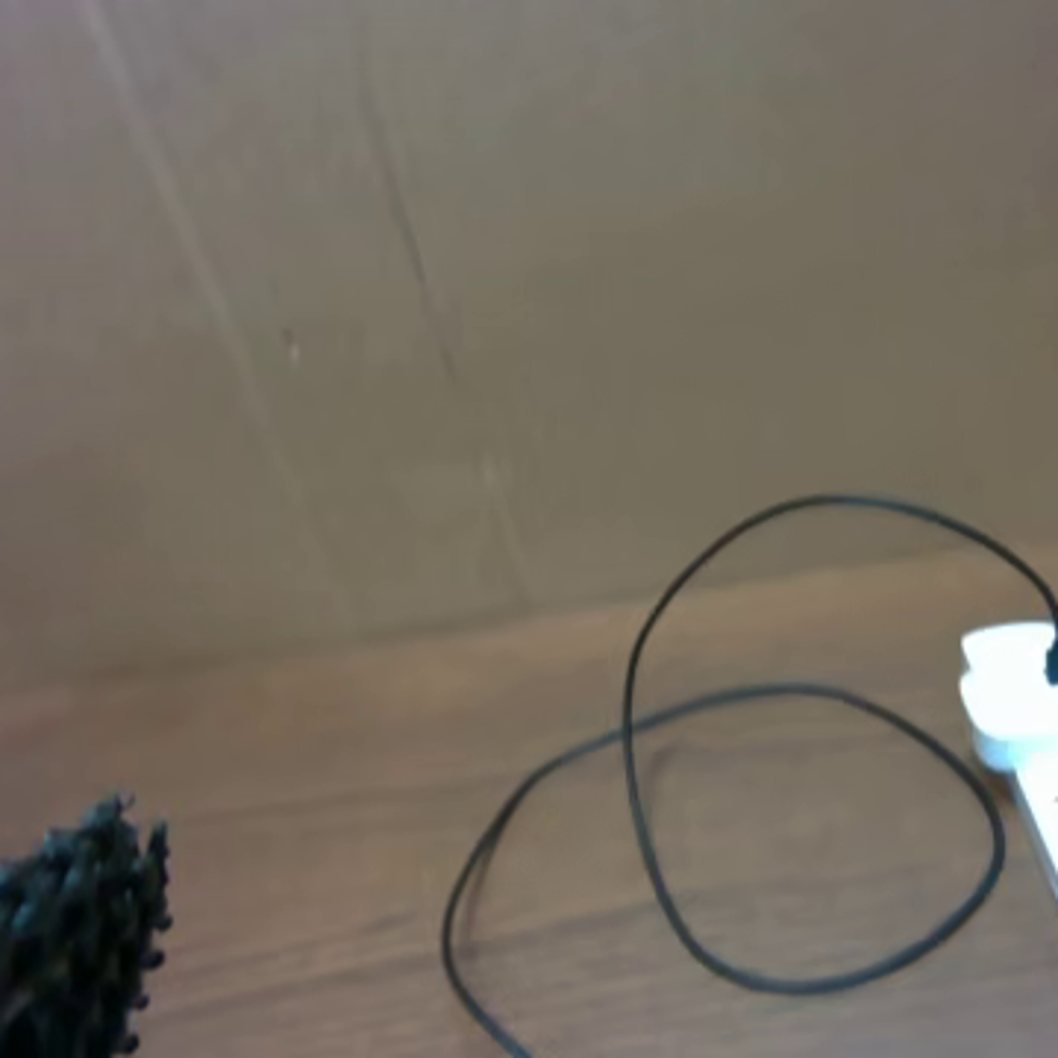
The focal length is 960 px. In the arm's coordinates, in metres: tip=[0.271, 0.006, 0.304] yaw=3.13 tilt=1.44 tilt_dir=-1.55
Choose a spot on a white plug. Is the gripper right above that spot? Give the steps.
White plug: pixel (1056, 733)
Going straight down, the gripper lands: below the image
Error right in the image ≈ 0.133 m
Error up in the image ≈ 0.259 m
Image right, in the arm's axes = (cos(yaw), sin(yaw)) = (cos(3.13), sin(3.13)) = (-1.000, 0.012)
Image up, in the arm's axes = (-sin(yaw), cos(yaw)) = (-0.012, -1.000)
Move = error right * image right + error up * image up = 0.133 * (-1.000, 0.012) + 0.259 * (-0.012, -1.000) = (-0.136, -0.257) m
Target = tip + move = (0.271, 0.006) + (-0.136, -0.257) = (0.135, -0.251) m
Distance to move = sqrt((-0.136)^2 + (-0.257)^2) = 0.291 m
Lined up (within 0.02 m)? 0.291 >= 0.02, so no
